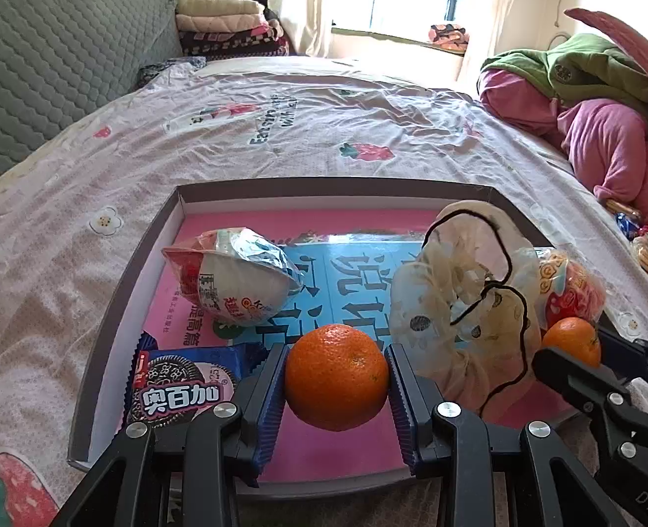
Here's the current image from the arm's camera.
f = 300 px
How far is the point at (258, 400) to the point at (303, 141)?
A: 252 mm
B: 367 mm
C: 535 mm
D: 780 mm

B: 367 mm

300 mm — is the point at (256, 280) closer than that to the camera?
A: Yes
B: No

A: Yes

Calculate the distance from the point at (340, 413) to the point at (380, 313).
A: 153 mm
B: 95 mm
C: 247 mm
D: 59 mm

B: 95 mm

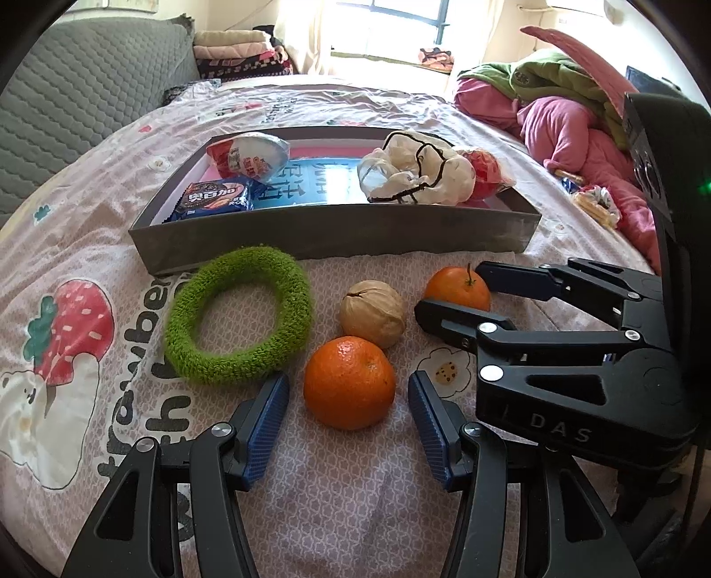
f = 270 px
How far is the point at (266, 116) to the point at (393, 74)?
A: 2650 mm
B: 1477 mm

A: 2650 mm

50 mm — is the point at (400, 486) closer than that to the camera?
A: No
B: Yes

A: No

Calculate the distance from the point at (480, 242) to the point at (400, 486).
A: 170 mm
B: 77 mm

A: 170 mm

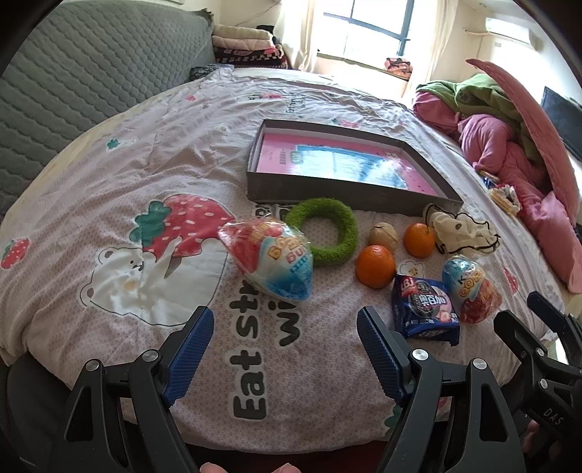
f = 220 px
How far is the point at (408, 350) to the point at (320, 238)?
A: 389 mm
B: 100 mm
C: 247 mm
D: 157 mm

D: 157 mm

400 mm — is the point at (375, 231) closer than that to the camera?
A: No
B: Yes

B: Yes

Calculate the distance from the point at (375, 231) to the point at (183, 343).
A: 60 mm
B: 108 mm
C: 195 mm
D: 33 mm

C: 195 mm

